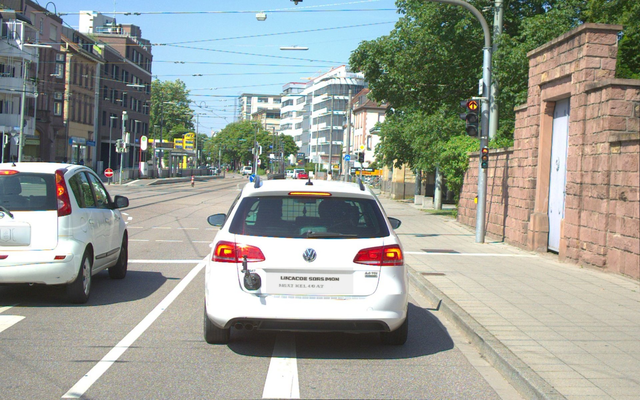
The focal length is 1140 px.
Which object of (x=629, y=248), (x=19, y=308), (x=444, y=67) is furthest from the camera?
(x=444, y=67)

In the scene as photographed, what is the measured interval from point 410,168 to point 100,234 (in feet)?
188

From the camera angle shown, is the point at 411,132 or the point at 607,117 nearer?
the point at 607,117

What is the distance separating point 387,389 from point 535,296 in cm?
560

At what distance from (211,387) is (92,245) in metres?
4.70

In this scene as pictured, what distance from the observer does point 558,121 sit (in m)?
22.2

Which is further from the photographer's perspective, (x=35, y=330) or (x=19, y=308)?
(x=19, y=308)

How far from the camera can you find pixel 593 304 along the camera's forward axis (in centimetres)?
1259

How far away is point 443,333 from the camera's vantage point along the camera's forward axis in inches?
432

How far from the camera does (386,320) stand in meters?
8.87

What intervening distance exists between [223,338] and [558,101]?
13.9 m

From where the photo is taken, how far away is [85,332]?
1061 cm

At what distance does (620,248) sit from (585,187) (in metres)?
2.03

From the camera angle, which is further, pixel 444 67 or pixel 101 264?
pixel 444 67

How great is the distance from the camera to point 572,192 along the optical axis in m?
21.0

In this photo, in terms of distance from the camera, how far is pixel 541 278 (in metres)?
15.6

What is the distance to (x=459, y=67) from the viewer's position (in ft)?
119

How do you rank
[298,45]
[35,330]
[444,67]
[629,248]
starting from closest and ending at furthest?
[35,330], [629,248], [444,67], [298,45]

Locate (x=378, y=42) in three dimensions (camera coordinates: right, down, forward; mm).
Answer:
(2031, -5141, 38455)

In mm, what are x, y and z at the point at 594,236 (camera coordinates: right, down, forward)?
(4384, 644, 18075)

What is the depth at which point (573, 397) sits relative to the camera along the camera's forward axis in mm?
7381

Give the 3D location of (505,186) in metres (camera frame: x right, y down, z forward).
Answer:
(4.45, -0.23, 27.11)

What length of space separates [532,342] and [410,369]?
4.55 feet
